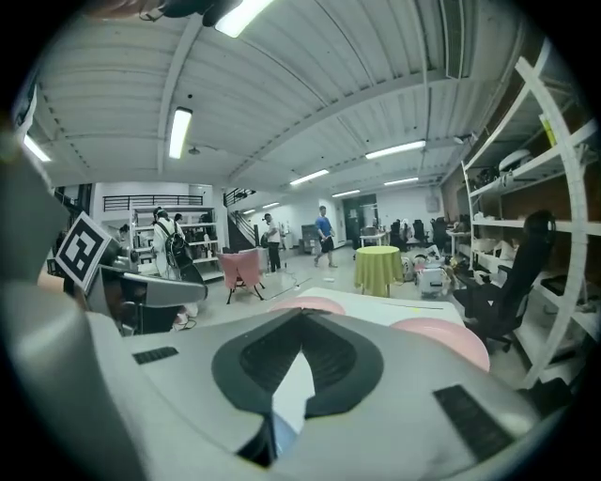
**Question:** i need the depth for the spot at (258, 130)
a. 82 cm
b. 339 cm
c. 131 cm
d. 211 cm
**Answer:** d

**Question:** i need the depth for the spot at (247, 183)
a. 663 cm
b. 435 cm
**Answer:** b

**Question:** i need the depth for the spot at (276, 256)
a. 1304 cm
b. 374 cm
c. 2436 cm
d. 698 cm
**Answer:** b

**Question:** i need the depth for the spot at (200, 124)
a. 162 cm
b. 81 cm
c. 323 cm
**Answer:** a

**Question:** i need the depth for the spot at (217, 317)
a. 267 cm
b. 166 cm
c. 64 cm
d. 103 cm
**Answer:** b

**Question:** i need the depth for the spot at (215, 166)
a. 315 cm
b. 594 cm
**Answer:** a

